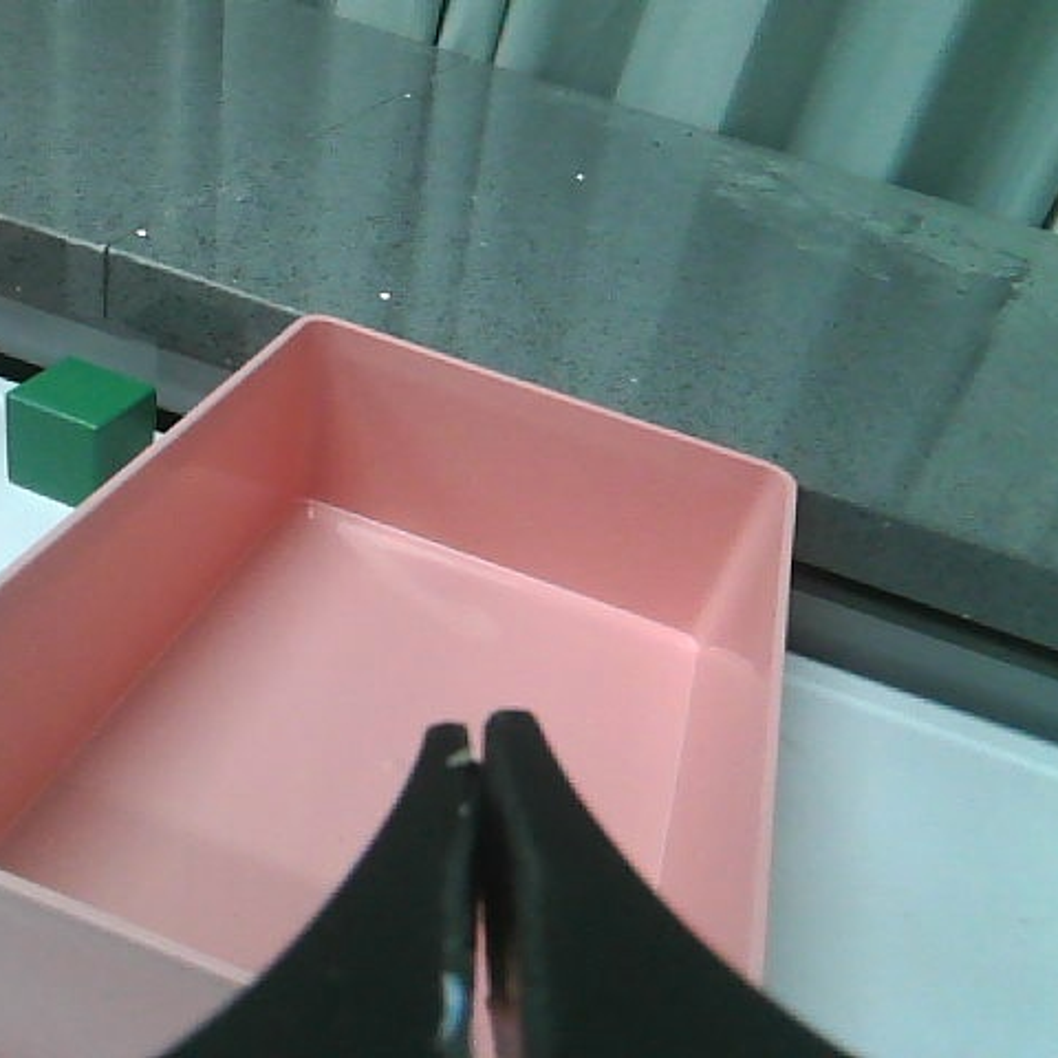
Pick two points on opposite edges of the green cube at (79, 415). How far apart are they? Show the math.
True span: about 6.6 cm
Edges: (52, 497), (96, 366)
Span in pixels = sqrt((96 - 52)^2 + (497 - 366)^2) = 138 px
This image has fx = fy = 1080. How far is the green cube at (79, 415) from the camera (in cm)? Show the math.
Distance = focal length * true span / span in pixels = 1080 * 6.6 / 138 = 51.7 cm
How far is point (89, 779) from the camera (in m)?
0.380
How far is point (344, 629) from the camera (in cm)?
47.3
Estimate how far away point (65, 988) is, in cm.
26.1
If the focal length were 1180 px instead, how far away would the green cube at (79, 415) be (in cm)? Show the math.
Distance = focal length * true span / span in pixels = 1180 * 6.6 / 138 = 56.4 cm
